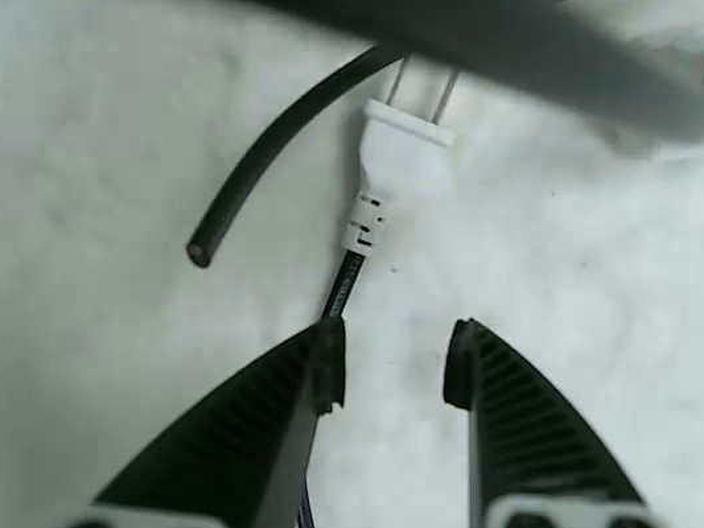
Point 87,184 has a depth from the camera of 16.8 centimetres.
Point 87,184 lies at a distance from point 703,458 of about 18.5 centimetres.
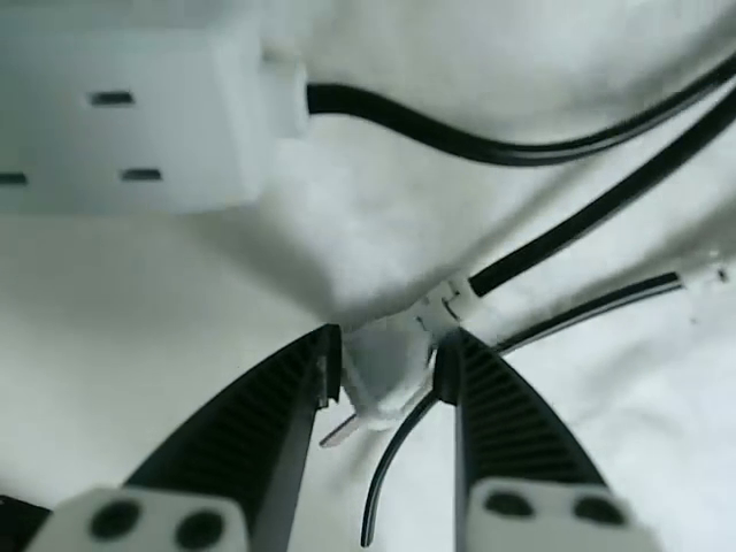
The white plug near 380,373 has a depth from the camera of 11.7 centimetres.
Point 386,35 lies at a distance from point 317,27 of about 1.1 centimetres.
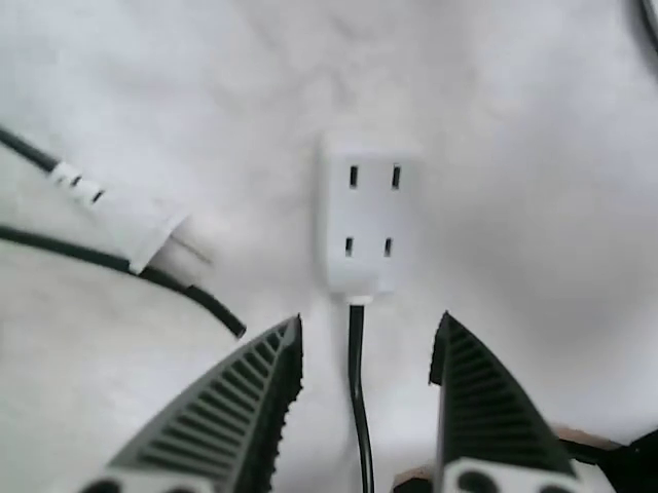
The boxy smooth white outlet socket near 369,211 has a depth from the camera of 15.9 centimetres.
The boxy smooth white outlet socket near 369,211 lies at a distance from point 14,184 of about 11.5 centimetres.
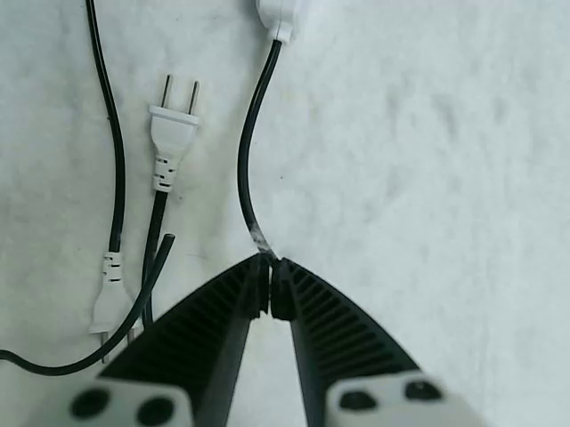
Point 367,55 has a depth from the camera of 18.6 centimetres.
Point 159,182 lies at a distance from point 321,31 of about 10.3 centimetres.
